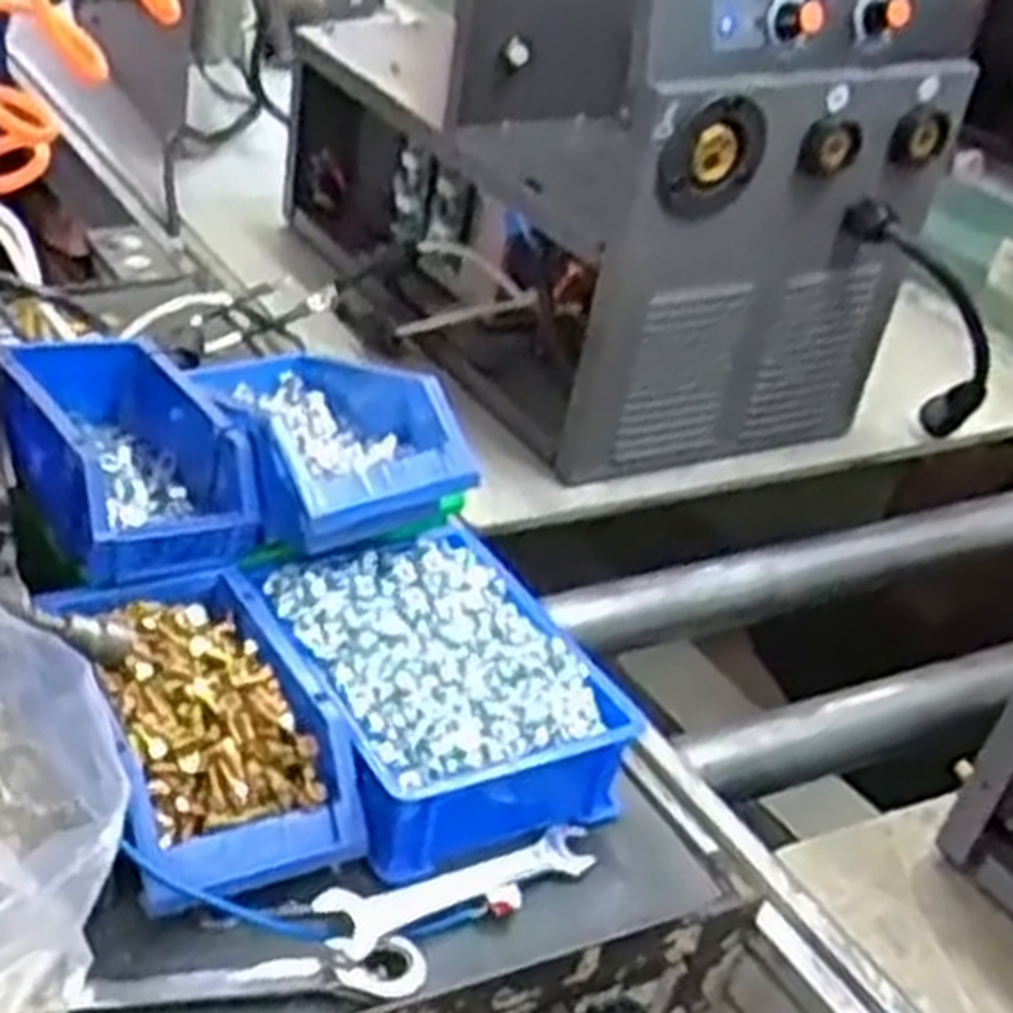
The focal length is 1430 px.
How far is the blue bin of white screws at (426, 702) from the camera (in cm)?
76.7
